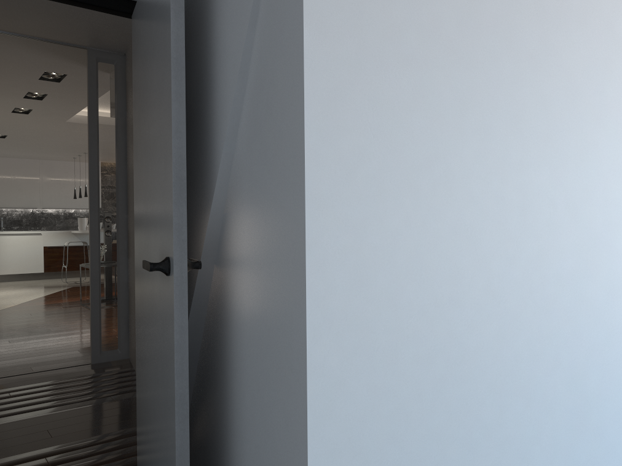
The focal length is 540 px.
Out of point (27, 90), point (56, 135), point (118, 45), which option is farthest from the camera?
point (56, 135)

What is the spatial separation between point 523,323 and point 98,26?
3.67 metres

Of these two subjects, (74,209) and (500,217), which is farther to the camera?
(74,209)

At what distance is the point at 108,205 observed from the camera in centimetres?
456

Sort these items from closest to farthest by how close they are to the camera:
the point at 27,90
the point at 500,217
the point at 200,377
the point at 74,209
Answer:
the point at 500,217 < the point at 200,377 < the point at 27,90 < the point at 74,209

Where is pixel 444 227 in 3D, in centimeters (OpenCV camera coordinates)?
(34, -1, 136)

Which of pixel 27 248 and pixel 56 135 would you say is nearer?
pixel 56 135

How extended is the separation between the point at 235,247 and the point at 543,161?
0.96m

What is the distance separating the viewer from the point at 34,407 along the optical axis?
3468 mm

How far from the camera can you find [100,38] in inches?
167

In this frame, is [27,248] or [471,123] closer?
[471,123]

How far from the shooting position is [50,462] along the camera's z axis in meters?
2.66

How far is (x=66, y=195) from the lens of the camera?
1229 centimetres

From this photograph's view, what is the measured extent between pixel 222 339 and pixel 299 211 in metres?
0.81

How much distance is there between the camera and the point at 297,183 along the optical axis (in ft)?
4.05

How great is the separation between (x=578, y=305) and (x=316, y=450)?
92 centimetres

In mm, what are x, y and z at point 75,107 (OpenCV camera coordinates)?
(-2758, -1487, 6702)

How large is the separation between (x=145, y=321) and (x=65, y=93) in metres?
4.60

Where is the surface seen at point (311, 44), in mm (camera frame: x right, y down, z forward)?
(2, -416, 1196)

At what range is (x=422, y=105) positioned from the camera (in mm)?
1324

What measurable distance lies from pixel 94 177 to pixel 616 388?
4.02 metres

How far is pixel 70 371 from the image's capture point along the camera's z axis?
4.28m

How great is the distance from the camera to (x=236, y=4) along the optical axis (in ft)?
5.12
